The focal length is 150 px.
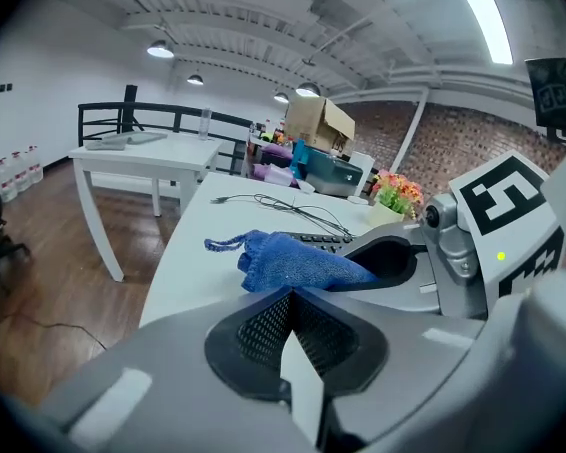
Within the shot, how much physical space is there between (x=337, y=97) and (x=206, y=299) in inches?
196.92

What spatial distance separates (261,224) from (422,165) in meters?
2.53

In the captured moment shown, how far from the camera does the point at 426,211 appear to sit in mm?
95

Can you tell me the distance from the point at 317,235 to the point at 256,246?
14.0 cm

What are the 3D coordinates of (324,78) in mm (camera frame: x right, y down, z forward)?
(1124, -4126, 3012)

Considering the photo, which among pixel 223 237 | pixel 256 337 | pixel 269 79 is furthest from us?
pixel 269 79

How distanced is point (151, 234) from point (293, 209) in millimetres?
1317

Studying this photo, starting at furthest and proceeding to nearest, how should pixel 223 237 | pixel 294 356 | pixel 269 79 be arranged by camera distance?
pixel 269 79
pixel 223 237
pixel 294 356

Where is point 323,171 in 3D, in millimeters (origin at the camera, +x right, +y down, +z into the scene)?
(152, -207, 531)

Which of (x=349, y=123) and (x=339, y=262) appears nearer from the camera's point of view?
(x=339, y=262)

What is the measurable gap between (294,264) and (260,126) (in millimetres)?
1377

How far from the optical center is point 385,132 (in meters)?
2.08

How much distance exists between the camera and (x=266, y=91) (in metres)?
3.78

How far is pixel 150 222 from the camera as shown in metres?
1.13

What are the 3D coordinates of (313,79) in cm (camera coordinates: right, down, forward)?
(87.3, -439.4, 329.3)

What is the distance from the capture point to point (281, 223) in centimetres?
29.6

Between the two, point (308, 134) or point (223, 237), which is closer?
point (223, 237)

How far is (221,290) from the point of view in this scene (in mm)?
150

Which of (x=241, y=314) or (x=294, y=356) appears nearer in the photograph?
(x=241, y=314)

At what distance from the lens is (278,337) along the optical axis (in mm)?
88

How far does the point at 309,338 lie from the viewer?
85 mm

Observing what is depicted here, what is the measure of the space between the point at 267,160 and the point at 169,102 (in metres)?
5.70

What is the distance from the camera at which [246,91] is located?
368.7 centimetres
